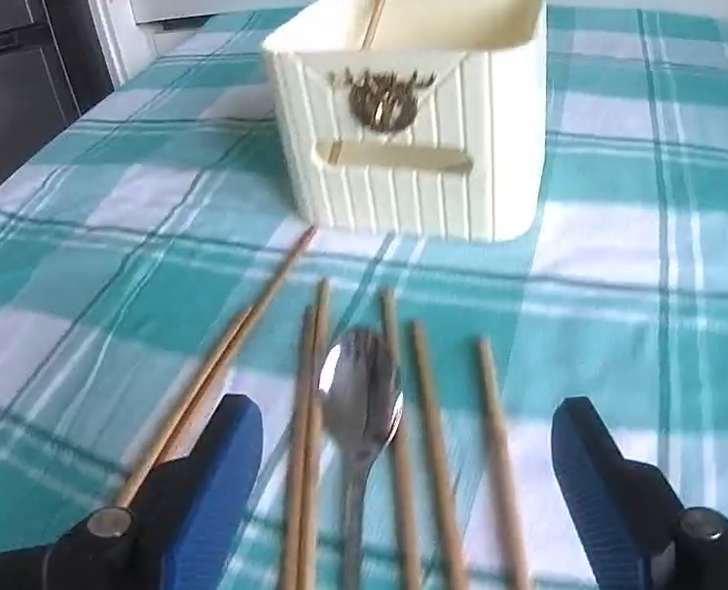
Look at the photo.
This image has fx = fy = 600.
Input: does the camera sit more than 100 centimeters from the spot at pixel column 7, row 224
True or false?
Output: false
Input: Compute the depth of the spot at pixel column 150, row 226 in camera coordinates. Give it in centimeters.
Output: around 43.0 centimeters
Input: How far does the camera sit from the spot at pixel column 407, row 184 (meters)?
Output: around 0.349 meters
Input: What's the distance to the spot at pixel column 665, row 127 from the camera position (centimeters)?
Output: around 43.4 centimeters
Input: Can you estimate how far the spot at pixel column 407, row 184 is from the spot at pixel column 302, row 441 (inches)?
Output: around 6.4 inches
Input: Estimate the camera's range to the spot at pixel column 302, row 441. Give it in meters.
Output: around 0.273 meters
